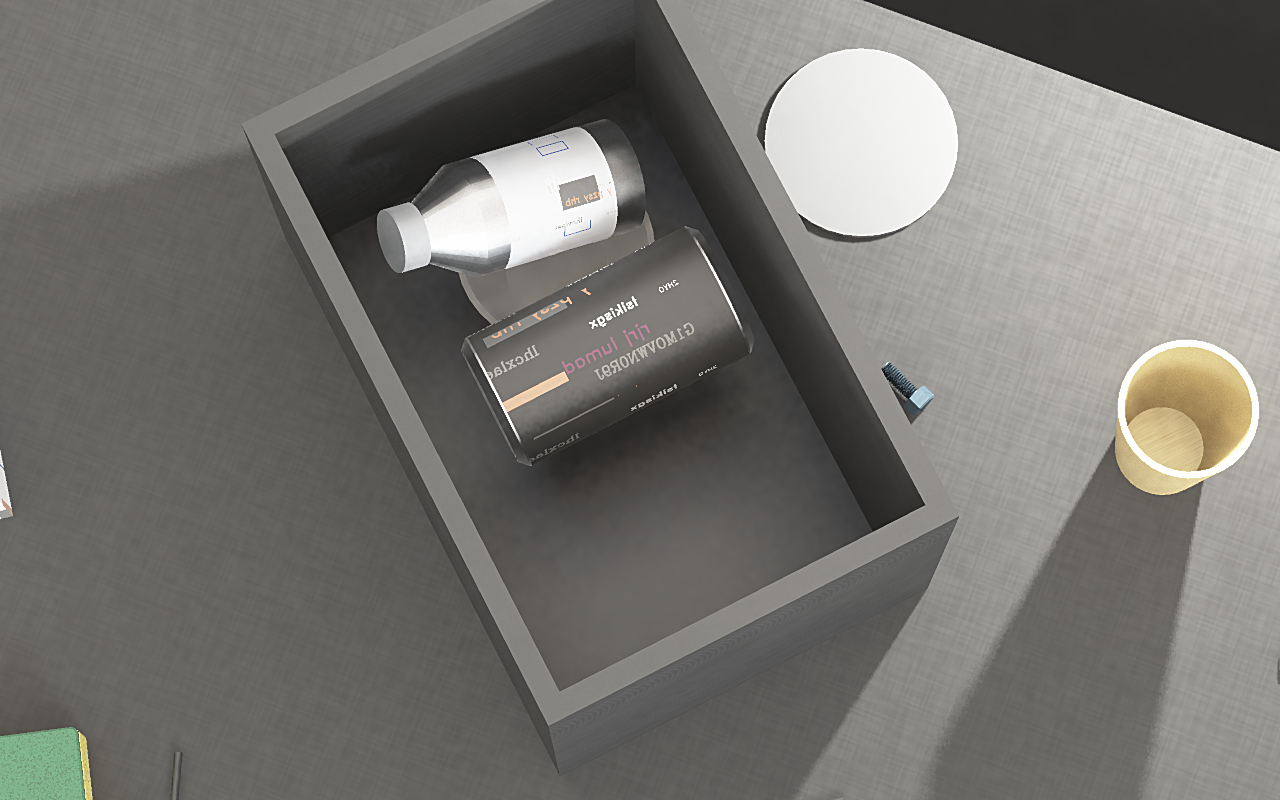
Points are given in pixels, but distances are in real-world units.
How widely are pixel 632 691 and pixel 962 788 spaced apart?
248 mm

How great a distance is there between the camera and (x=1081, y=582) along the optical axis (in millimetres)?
2033

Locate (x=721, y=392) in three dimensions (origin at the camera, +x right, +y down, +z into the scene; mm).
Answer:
(40, -4, 2048)

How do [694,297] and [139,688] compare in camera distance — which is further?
[139,688]

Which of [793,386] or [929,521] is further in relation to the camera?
[793,386]

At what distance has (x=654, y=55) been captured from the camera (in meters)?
1.958

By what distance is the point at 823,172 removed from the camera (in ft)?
6.785

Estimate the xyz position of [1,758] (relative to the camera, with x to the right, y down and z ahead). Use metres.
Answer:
(-0.303, 0.170, 1.986)

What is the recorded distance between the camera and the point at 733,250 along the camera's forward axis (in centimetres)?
202.6

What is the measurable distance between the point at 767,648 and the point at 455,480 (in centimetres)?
19.8

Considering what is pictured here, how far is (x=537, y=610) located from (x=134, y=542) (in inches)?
7.85

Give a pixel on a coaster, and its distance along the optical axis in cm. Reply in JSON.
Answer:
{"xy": [862, 142], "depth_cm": 207.1}

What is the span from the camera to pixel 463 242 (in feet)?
6.254

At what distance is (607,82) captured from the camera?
80.63 inches

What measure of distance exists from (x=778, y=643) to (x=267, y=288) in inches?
12.74

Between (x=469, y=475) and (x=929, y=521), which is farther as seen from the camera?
(x=469, y=475)

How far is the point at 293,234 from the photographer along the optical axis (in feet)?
6.246

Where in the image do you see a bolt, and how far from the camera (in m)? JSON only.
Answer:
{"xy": [908, 389], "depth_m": 2.042}

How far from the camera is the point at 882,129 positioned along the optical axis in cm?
207.2
